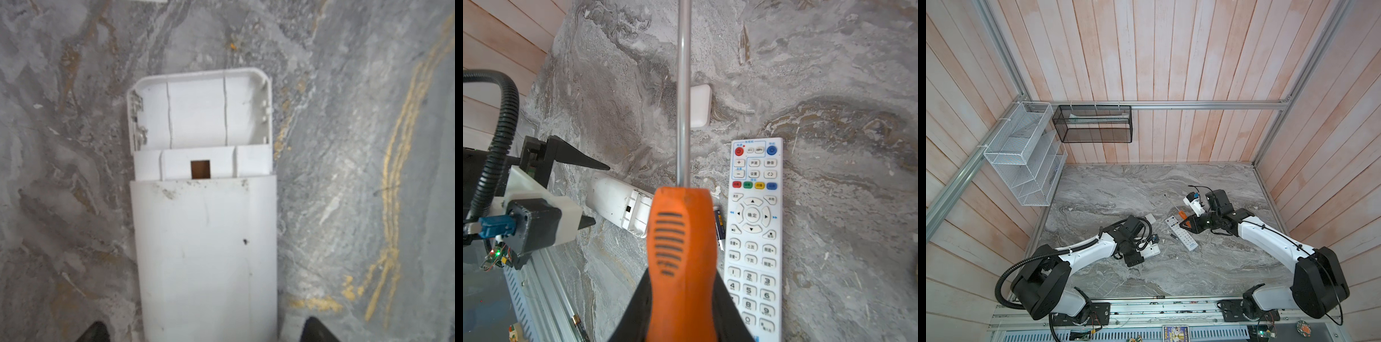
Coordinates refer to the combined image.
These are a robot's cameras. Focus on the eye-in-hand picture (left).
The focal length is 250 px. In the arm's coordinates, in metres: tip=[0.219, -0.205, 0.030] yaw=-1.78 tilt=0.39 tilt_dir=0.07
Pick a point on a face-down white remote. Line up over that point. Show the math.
Face-down white remote: pixel (203, 261)
Going straight down, the gripper lands at: (202, 333)
Error right in the picture ≈ 0.000 m
Error up in the picture ≈ 0.027 m
Picture right, in the arm's axes = (cos(yaw), sin(yaw)) = (cos(-1.78), sin(-1.78)) = (-0.208, -0.978)
Picture up, in the arm's axes = (-sin(yaw), cos(yaw)) = (0.978, -0.208)
Move = error right × picture right + error up × picture up = 0.000 × (-0.208, -0.978) + 0.027 × (0.978, -0.208) = (0.026, -0.006) m
New position = tip + move = (0.219, -0.205) + (0.026, -0.006) = (0.245, -0.211) m
Length of the move = √(0.026² + (-0.006)²) = 0.027 m
Lined up before the move (within 0.02 m)? 0.027 ≥ 0.02, so no
